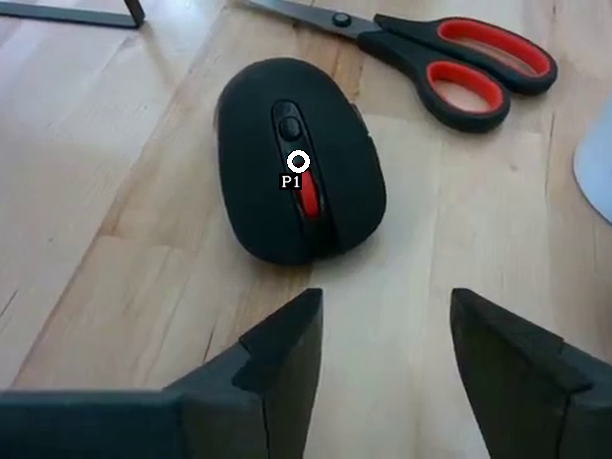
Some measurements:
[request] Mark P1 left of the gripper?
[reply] Yes
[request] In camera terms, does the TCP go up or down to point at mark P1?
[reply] Up
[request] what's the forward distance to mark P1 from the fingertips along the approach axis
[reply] 0.052 m
